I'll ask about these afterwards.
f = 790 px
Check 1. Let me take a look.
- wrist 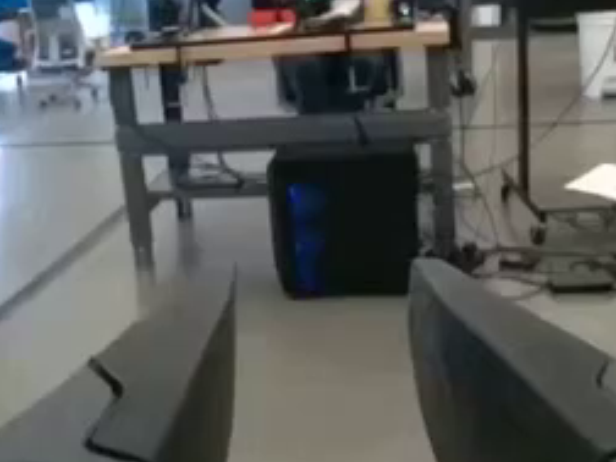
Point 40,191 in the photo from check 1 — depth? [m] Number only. 4.0
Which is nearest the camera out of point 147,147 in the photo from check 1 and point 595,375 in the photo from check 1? point 595,375 in the photo from check 1
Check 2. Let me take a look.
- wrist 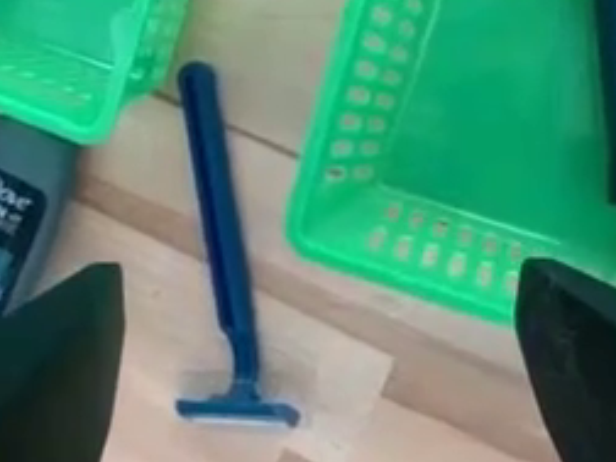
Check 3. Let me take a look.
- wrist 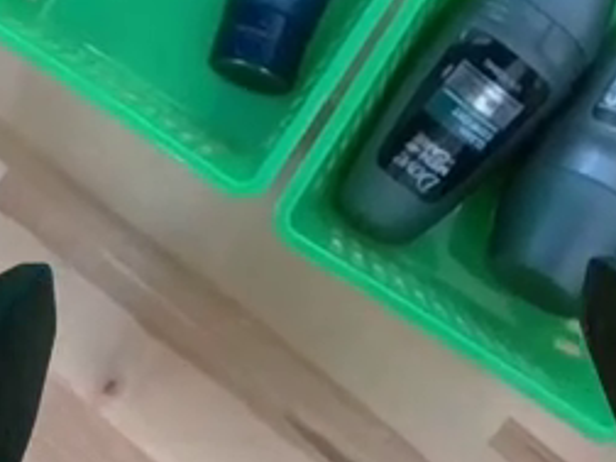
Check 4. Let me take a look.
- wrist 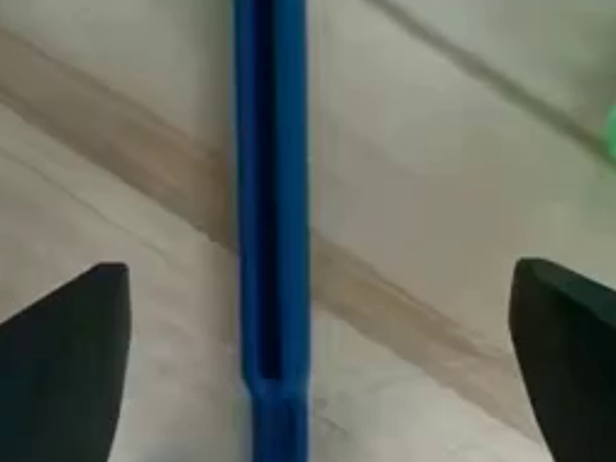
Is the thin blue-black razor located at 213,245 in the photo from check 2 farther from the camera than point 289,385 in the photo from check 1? no
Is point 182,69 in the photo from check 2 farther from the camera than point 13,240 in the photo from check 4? yes
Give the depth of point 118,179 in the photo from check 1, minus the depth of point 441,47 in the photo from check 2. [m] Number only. 3.8
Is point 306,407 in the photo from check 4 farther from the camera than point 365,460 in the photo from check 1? no
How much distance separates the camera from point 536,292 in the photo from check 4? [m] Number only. 0.1
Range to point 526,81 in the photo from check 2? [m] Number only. 0.2
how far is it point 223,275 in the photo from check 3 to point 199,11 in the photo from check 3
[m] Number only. 0.1
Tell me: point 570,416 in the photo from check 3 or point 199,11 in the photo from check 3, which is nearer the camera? point 570,416 in the photo from check 3
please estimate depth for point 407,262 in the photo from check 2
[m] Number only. 0.2
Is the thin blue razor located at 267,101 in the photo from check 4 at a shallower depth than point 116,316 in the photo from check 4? no
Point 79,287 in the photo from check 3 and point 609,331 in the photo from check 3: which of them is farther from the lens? point 79,287 in the photo from check 3
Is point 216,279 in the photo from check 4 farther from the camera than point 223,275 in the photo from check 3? no
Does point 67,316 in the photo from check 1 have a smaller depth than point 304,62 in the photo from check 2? no
